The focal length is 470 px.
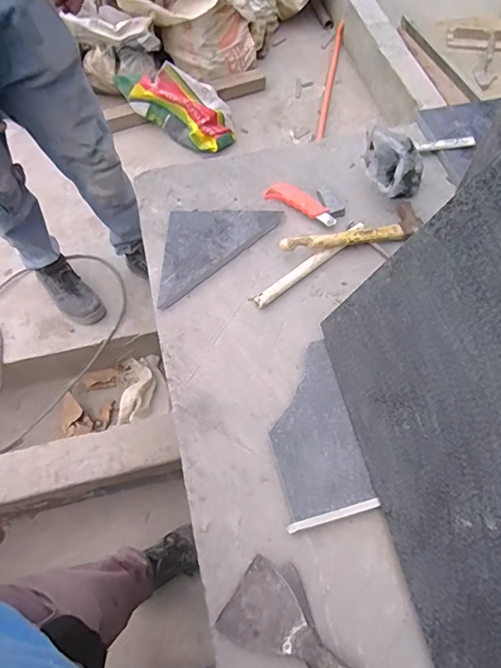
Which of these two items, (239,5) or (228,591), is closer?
(228,591)

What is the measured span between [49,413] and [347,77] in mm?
1884

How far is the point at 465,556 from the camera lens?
505 millimetres

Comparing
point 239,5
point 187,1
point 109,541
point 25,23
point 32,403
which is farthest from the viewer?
point 239,5

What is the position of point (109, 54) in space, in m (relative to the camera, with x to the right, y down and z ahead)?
(-0.571, -1.129, 1.881)

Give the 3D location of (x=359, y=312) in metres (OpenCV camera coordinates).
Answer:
(0.155, -0.031, 0.662)

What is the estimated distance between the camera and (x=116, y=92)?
201.4 centimetres

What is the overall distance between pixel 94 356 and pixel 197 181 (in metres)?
0.73

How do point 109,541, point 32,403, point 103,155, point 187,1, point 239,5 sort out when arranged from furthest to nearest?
point 239,5
point 187,1
point 32,403
point 109,541
point 103,155

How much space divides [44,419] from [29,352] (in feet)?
0.71

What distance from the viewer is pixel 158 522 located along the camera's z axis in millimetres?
1351

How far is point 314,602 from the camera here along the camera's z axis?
0.59m

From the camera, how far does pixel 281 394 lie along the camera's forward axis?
719 millimetres

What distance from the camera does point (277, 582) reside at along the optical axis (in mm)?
585

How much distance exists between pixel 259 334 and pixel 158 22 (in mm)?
1658

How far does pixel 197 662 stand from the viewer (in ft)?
3.77

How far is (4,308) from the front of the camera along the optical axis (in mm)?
1502

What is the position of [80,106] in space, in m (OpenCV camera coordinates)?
(-0.350, -0.468, 0.963)

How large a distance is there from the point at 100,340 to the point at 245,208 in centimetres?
73.6

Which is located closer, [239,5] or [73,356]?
[73,356]

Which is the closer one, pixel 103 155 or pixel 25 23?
pixel 25 23

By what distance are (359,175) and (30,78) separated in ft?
2.19

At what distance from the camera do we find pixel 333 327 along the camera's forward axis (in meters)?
0.71
